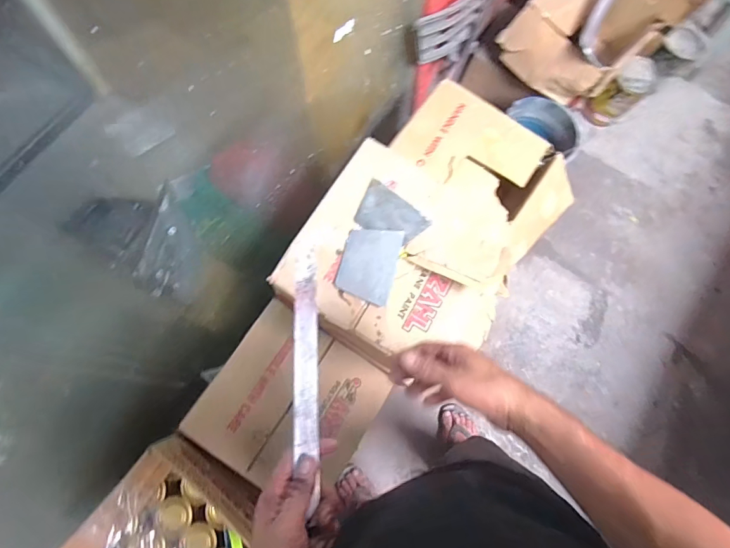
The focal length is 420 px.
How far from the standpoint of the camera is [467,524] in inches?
15.95

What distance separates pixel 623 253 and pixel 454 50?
954mm

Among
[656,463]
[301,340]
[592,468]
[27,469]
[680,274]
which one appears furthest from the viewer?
[680,274]

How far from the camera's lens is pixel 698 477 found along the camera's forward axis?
1.304m

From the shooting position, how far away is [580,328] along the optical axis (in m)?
1.451

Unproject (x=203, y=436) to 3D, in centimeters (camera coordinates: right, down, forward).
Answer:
(-33.2, 33.3, 88.2)

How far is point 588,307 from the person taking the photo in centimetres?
147.2

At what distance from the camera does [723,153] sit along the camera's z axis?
5.289 ft

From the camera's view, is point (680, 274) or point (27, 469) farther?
point (680, 274)

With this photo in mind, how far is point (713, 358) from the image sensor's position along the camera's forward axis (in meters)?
1.479

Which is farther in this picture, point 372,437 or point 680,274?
point 680,274

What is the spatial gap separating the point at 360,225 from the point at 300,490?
46.7 centimetres

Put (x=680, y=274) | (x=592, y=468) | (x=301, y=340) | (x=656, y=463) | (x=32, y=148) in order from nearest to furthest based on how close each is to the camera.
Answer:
(x=592, y=468)
(x=301, y=340)
(x=32, y=148)
(x=656, y=463)
(x=680, y=274)

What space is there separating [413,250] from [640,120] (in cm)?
136.9

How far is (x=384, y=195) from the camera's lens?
2.578ft

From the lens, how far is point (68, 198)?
52.65 inches

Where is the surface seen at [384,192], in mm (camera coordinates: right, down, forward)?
(38, -153, 788)

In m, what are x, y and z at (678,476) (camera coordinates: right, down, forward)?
(0.983, 0.634, 1.330)

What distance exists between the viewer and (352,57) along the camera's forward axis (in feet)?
2.730

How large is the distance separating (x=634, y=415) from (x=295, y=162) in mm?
1348

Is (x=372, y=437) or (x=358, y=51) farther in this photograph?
(x=372, y=437)

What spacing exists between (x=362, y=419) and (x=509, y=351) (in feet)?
2.242

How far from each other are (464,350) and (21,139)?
1.354 meters
